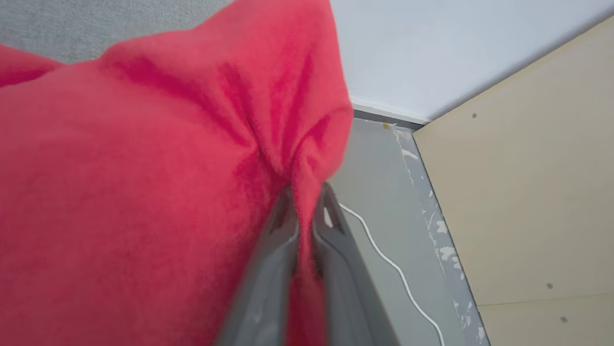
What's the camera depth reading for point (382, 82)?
about 63.8 centimeters
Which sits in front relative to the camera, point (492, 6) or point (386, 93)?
point (492, 6)
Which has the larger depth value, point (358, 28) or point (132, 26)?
point (358, 28)
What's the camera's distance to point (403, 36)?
about 53.3 centimeters
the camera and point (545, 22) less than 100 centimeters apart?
yes
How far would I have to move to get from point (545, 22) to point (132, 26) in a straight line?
about 73.1 centimeters
